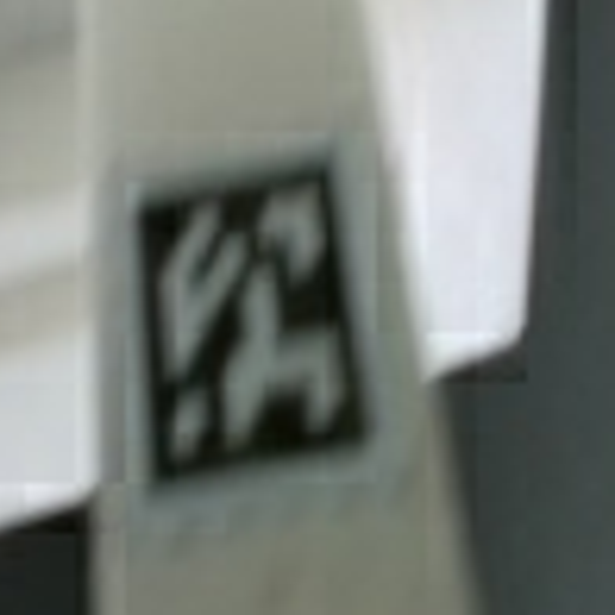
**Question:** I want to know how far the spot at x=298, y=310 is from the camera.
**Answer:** 3.6 in

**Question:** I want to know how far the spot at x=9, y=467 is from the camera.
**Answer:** 6.1 in

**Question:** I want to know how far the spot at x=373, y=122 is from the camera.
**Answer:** 4.0 in

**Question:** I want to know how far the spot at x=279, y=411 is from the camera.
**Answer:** 3.5 in

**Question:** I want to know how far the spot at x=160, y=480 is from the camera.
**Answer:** 3.4 in

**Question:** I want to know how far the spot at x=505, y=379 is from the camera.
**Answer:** 8.3 in

